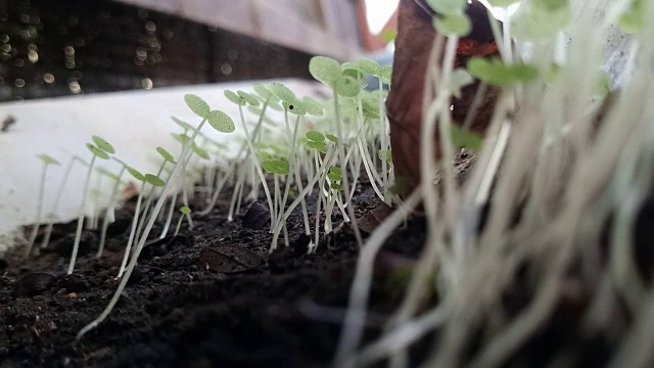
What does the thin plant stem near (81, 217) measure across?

0.001 meters

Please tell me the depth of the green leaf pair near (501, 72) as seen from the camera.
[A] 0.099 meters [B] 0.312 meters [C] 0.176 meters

A

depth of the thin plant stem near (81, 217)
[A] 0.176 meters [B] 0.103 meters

A

